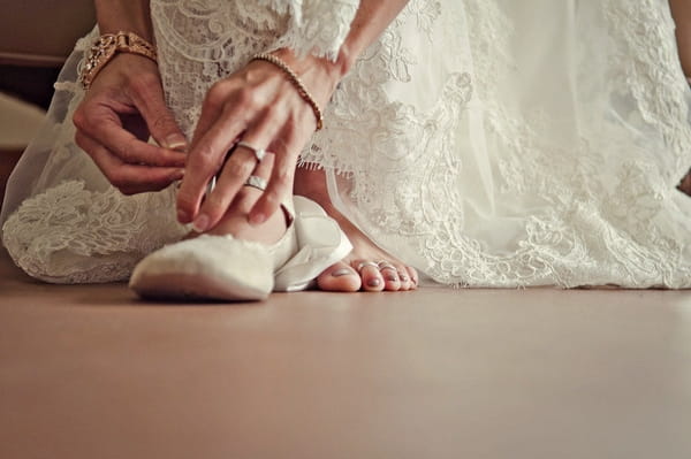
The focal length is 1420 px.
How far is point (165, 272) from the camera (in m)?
0.95
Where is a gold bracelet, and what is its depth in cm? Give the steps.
Position in the image: (295, 84)
Edge pixels: (266, 53), (323, 127)
Apparent span = √((323 - 266)² + (127 - 53)²) = 93 px
Actual span ≈ 6.5 cm
Depth = focal length · actual span / apparent span = 1420 · 6.5 / 93 = 99.2 cm
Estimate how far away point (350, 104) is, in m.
1.09
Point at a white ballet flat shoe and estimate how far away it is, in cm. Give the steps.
Position in the image: (244, 261)
Edge pixels: (129, 284), (348, 241)
Apparent span = √((348 - 129)² + (284 - 241)²) = 223 px
Actual span ≈ 15.3 cm
Depth = focal length · actual span / apparent span = 1420 · 15.3 / 223 = 97.4 cm
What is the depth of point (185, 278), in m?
0.95
